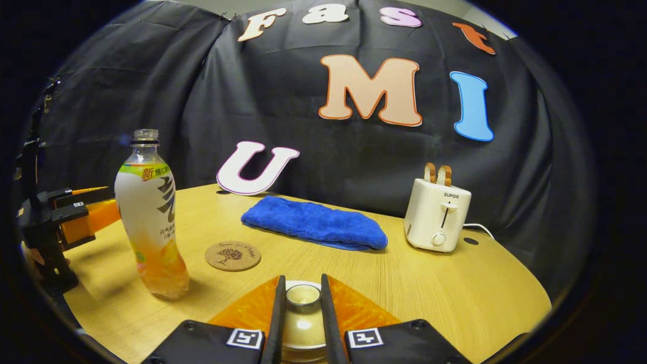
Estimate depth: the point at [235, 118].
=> Approximately 85 centimetres
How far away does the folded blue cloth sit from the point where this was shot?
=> Approximately 45 centimetres
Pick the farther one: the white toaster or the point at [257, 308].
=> The white toaster
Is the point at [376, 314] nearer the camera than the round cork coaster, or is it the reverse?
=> The point at [376, 314]
